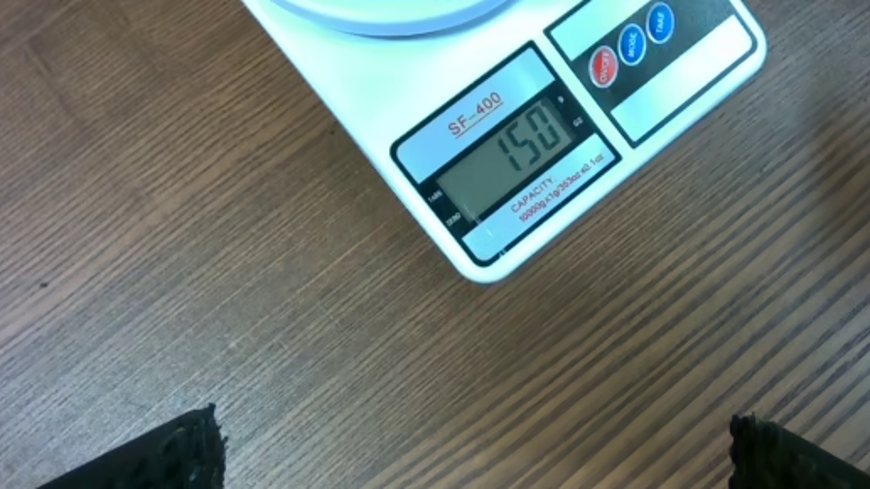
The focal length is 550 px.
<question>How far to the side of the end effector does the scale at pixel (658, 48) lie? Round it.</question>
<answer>6cm right</answer>
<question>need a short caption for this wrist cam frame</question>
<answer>Digital scale on a wooden table</answer>
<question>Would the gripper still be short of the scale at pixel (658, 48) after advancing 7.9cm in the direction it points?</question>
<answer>yep</answer>
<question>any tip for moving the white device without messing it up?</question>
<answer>Hold it by the base, keep it level</answer>
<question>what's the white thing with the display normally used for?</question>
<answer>Weighing things, such as ingredients</answer>
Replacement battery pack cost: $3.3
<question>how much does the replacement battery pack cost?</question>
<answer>The replacement battery pack costs $3.3.</answer>
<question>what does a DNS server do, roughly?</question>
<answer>Translates domain names into IP addresses</answer>
